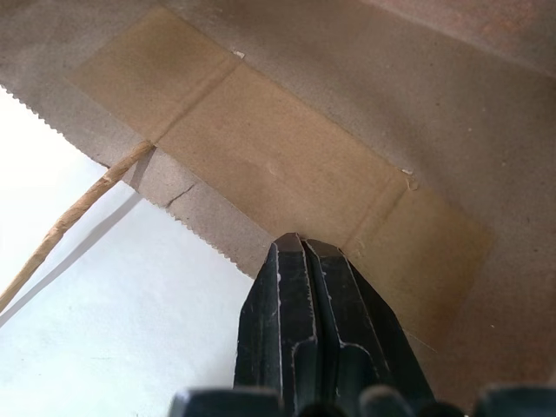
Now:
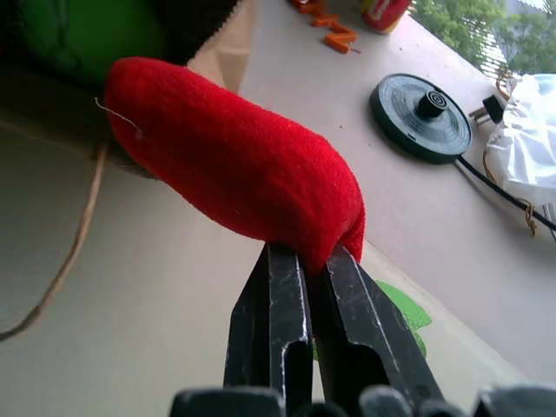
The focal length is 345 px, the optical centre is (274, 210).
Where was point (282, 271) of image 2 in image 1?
on the gripper
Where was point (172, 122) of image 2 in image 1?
moved
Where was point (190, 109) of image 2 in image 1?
moved
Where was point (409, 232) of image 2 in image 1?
out of view
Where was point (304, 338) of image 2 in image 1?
on the gripper
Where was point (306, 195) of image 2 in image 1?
moved
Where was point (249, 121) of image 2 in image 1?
moved
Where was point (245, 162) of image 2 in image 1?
moved
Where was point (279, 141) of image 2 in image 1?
moved
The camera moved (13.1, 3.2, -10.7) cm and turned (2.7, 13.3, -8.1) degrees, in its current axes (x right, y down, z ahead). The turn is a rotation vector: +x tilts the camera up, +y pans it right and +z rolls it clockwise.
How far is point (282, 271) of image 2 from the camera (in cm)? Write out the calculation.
Match in image 1: it moves with the camera, so can't triangulate
Depth ≈ 7.0 cm
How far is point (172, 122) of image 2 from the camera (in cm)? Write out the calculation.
Match in image 1: it moved, so can't triangulate
Depth ≈ 8.6 cm
